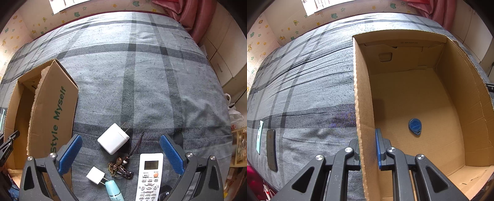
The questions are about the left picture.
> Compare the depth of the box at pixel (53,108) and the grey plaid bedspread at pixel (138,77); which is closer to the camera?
That's the box.
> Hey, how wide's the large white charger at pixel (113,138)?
50 millimetres or so.
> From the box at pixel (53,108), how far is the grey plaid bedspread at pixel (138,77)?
They're about 208 millimetres apart.
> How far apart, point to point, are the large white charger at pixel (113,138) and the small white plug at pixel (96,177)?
It's about 89 millimetres.
